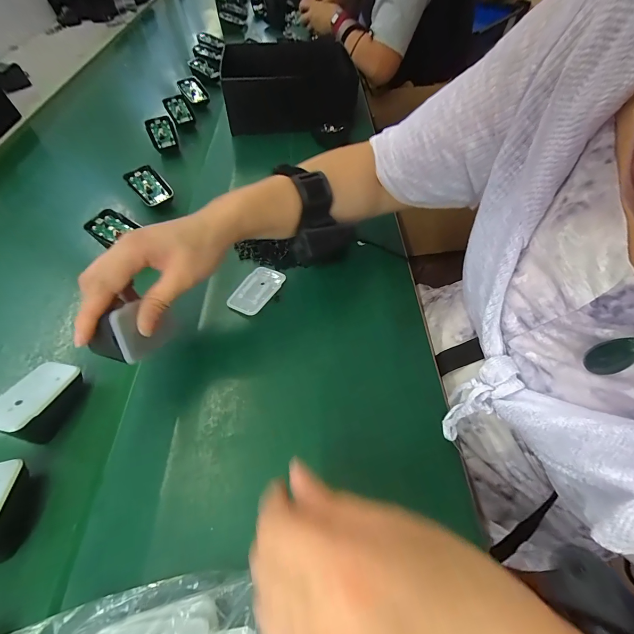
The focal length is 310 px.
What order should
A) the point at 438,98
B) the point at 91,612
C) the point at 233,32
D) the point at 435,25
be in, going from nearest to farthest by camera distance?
the point at 91,612, the point at 438,98, the point at 435,25, the point at 233,32

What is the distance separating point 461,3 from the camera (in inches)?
30.54

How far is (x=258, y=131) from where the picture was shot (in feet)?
1.834

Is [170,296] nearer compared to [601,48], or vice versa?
[601,48]

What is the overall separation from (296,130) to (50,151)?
1.645 ft

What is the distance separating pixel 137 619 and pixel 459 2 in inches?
47.29

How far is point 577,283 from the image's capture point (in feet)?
0.605

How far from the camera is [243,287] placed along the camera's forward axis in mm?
377

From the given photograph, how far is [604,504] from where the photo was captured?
0.180 metres

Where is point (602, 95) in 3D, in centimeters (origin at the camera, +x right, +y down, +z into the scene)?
(15.1, -11.7, 16.6)

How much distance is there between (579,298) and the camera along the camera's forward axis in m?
0.181

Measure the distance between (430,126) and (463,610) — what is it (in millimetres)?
313

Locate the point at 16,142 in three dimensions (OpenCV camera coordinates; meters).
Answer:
(-0.540, -0.314, 0.565)

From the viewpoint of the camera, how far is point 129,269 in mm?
231

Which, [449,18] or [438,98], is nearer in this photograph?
[438,98]

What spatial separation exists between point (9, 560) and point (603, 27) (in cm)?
51.0

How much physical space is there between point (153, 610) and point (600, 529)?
10.49 inches

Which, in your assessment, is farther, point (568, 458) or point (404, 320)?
point (404, 320)

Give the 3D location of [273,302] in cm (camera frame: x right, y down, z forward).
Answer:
(-5.1, -1.7, 36.3)

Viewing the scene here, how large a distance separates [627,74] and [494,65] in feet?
0.300

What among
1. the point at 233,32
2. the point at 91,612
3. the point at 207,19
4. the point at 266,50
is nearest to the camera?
the point at 91,612

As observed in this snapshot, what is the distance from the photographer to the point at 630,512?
0.160 meters

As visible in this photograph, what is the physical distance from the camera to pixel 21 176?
56.8cm
